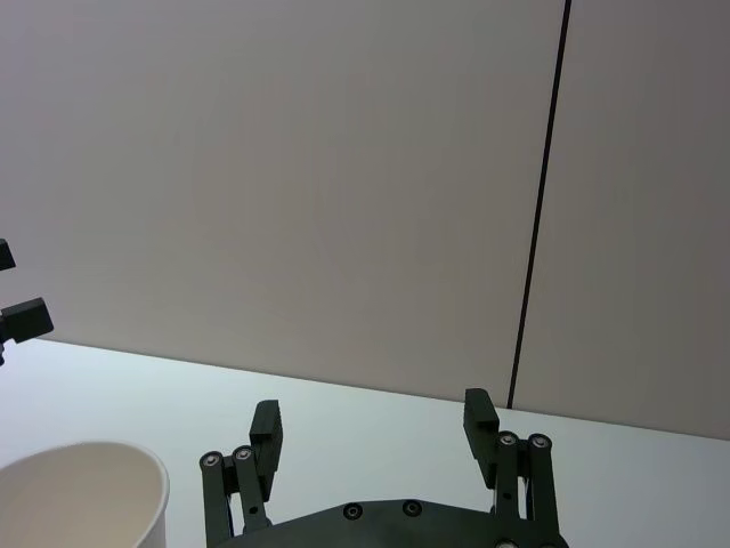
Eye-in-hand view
In camera coordinates, point (x=590, y=411) has a depth of 40.4 centimetres.
In camera coordinates, point (x=362, y=389) has a depth of 45.0 centimetres.
In camera coordinates, point (x=611, y=265) has a depth of 35.5 centimetres.
